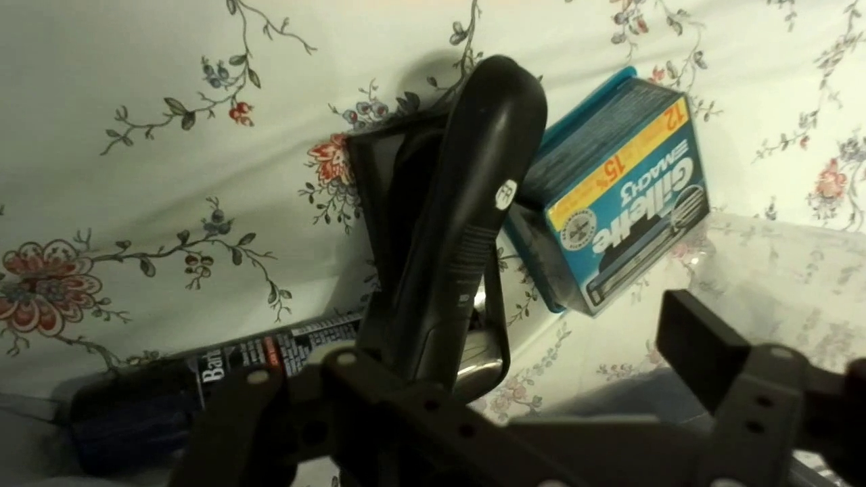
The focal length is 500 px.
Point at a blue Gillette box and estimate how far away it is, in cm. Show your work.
Position in the image: (630, 197)
Edge pixels: (525, 264), (691, 117)
Size in the image = √((691 − 525)² + (264 − 117)²) = 222 px
Physical size ≈ 10.5 cm
Depth = focal length × physical size / size in the image = 500 × 10.5 / 222 = 23.6 cm
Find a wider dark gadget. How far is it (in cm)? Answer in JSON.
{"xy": [482, 362], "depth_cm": 26.2}
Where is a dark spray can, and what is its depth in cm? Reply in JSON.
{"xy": [141, 400], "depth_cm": 19.4}
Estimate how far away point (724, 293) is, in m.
0.350
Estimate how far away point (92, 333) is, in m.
0.193
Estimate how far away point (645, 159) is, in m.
0.230
